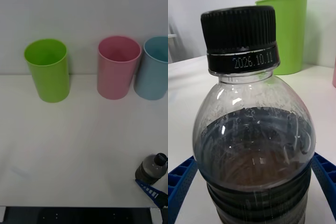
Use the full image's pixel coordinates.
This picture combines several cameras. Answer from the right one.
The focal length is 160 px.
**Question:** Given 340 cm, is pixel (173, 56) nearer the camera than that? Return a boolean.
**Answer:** True

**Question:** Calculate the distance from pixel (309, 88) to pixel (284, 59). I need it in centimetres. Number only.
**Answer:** 14.7

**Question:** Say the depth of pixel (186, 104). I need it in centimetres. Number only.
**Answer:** 42.1

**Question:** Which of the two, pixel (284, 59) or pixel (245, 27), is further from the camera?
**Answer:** pixel (284, 59)

